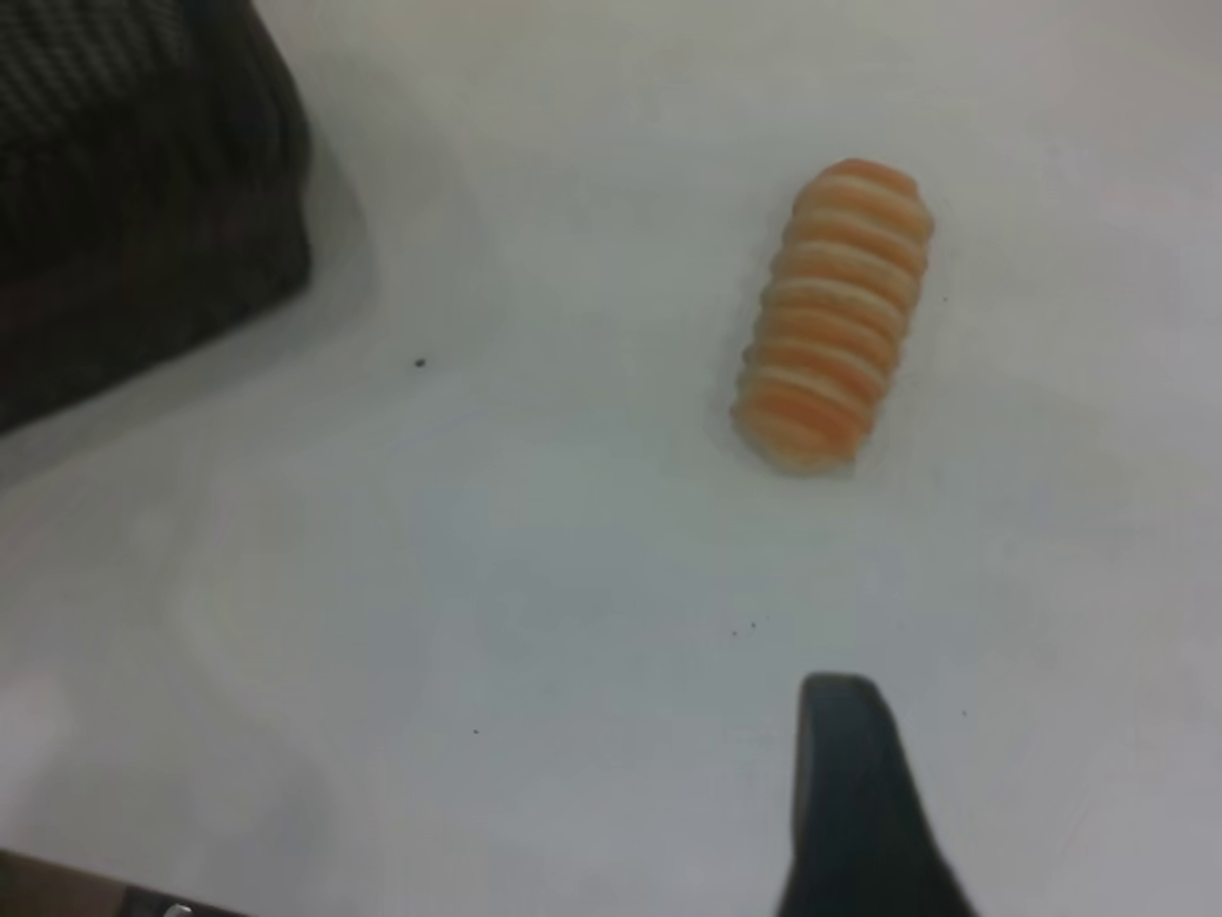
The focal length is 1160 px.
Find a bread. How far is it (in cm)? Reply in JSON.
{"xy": [839, 318], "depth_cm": 48.2}
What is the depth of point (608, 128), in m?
0.584
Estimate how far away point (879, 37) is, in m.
0.591
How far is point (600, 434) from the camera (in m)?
0.518
